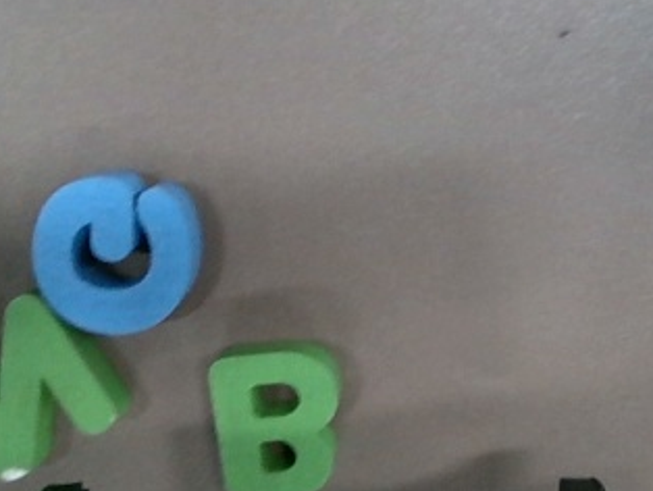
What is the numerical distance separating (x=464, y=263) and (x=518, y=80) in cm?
3.8

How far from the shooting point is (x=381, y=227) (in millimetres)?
162

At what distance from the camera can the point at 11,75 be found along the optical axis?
16.2 centimetres

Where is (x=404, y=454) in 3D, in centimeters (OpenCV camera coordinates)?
(1.7, 4.4, 17.1)

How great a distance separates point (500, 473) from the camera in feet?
0.559

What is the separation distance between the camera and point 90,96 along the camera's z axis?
0.161 meters

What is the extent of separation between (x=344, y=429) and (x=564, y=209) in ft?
0.212

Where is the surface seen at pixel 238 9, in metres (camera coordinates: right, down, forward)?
(-0.017, -0.046, 0.155)

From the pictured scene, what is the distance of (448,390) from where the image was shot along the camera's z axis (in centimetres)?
16.7

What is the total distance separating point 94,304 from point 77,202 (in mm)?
20

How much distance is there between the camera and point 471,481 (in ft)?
0.562

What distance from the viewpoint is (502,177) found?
15.8 cm

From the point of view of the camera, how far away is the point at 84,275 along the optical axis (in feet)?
0.529

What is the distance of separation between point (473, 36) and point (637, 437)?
0.090 metres

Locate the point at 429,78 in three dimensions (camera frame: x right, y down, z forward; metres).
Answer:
(0.020, -0.033, 0.155)

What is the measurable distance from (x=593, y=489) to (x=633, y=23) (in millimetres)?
87

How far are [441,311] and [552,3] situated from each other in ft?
0.212

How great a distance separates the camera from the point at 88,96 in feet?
0.529
